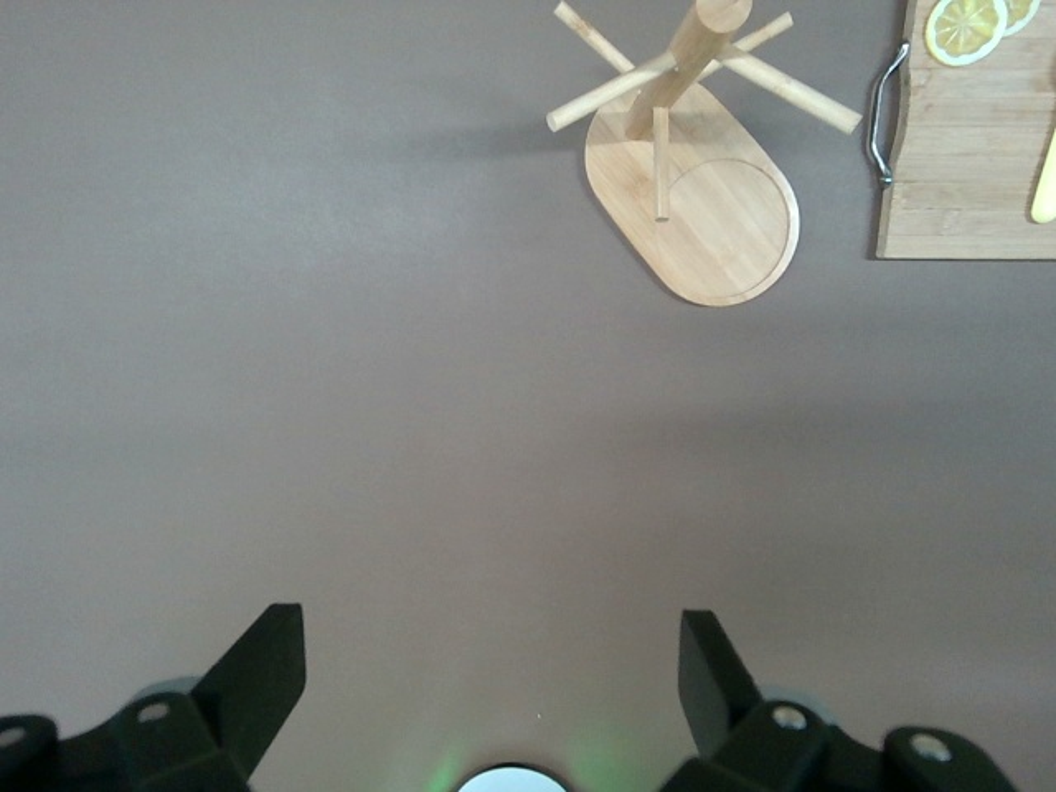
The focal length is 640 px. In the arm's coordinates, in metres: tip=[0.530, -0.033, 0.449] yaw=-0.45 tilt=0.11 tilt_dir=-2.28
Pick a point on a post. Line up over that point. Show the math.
Post: at (710, 25)
Spot straight below the gripper: (535, 377)
Gap right in the image ≈ 0.088 m
Gap up in the image ≈ 0.199 m
Image right, in the arm's axes = (cos(yaw), sin(yaw)) = (cos(-0.45), sin(-0.45)) = (0.900, -0.435)
Image up, in the arm's axes = (-sin(yaw), cos(yaw)) = (0.435, 0.900)
Move = gap right × image right + gap up × image up = 0.088 × (0.900, -0.435) + 0.199 × (0.435, 0.900) = (0.166, 0.141) m
Target = tip + move = (0.530, -0.033) + (0.166, 0.141) = (0.696, 0.108) m
Distance to move = √(0.166² + 0.141²) = 0.218 m
Lined up before the move (within 0.02 m)? 0.218 ≥ 0.02, so no
